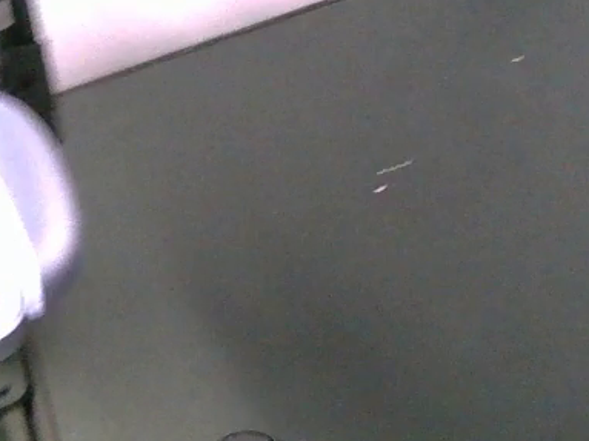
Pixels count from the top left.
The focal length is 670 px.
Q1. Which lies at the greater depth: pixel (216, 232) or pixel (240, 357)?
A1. Pixel (216, 232)

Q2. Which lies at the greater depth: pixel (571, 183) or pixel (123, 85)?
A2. Pixel (123, 85)

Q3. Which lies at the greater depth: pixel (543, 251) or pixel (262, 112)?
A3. Pixel (262, 112)

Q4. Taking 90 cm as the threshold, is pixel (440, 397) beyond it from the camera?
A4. No

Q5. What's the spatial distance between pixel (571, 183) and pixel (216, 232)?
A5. 29.8 cm

